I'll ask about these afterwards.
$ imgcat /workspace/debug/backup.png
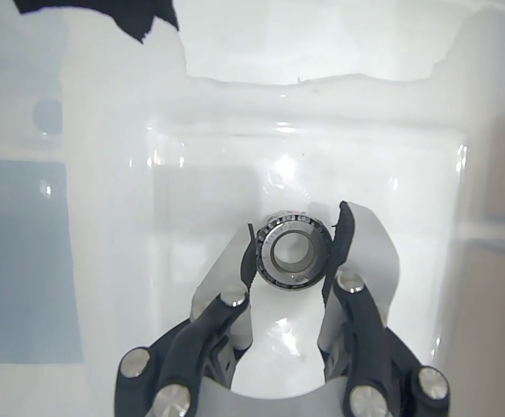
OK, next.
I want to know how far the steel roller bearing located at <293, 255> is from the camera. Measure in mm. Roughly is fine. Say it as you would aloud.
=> One hundred twenty-nine millimetres
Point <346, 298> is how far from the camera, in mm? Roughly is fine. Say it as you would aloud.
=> Seventy-seven millimetres
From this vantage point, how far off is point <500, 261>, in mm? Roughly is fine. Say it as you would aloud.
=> One hundred seven millimetres
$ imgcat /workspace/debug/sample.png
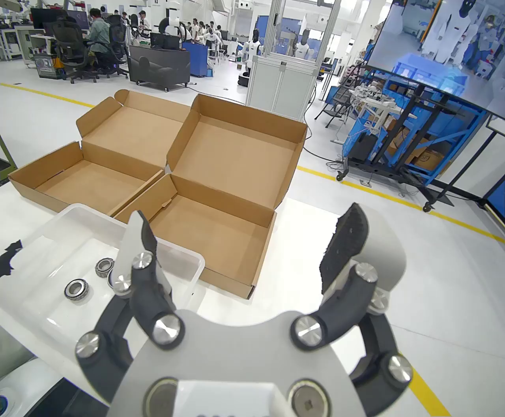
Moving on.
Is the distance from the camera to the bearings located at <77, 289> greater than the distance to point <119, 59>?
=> No
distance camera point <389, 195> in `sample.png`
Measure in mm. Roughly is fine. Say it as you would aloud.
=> One thousand nine hundred twelve millimetres
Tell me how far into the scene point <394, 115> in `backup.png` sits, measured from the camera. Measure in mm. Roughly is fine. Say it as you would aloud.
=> One hundred thirty millimetres
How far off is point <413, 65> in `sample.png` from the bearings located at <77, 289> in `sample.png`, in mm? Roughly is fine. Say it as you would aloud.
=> Two thousand two hundred sixty-seven millimetres
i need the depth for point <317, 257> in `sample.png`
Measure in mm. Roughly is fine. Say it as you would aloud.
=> Four hundred seventy-nine millimetres
